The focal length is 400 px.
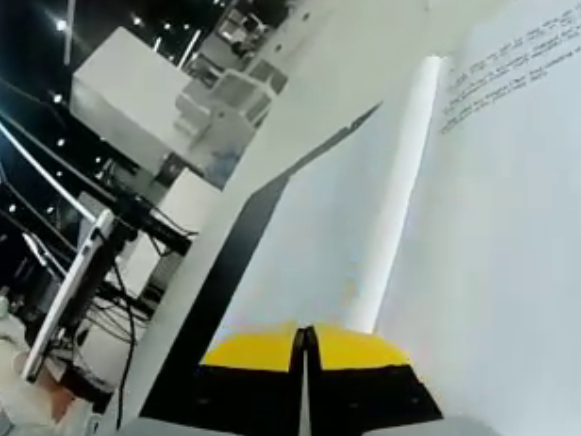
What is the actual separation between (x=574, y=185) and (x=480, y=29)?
0.422ft

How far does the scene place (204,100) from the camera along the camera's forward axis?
3.652 metres

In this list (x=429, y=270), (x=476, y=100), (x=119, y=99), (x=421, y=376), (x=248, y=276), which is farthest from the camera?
(x=119, y=99)

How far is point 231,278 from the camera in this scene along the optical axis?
0.328 m

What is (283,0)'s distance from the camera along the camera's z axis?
4283 mm

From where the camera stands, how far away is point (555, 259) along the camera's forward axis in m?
0.081

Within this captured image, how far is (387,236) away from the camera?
6.17 inches

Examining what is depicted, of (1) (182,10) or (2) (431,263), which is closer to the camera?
(2) (431,263)

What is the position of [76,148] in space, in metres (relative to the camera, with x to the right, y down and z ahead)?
(-2.787, -0.818, 4.595)

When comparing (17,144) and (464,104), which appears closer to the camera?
(464,104)

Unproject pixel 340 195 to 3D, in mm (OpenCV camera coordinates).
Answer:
(29, -13, 230)

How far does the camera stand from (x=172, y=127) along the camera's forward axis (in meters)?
4.186

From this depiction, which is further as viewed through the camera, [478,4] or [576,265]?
[478,4]

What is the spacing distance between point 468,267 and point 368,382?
47 mm

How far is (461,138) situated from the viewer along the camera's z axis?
143 mm

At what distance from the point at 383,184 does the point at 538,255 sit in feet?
0.341

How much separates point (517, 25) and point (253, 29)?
4943mm

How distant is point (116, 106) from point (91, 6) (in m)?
1.210

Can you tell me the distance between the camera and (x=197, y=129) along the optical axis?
157.23 inches

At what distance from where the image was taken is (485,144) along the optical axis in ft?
0.419

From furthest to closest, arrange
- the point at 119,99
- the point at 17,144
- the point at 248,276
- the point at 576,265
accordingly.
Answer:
the point at 119,99
the point at 17,144
the point at 248,276
the point at 576,265

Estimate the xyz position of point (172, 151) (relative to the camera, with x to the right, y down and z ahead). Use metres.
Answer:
(-1.289, -0.696, 4.177)

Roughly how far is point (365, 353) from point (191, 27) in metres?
5.435
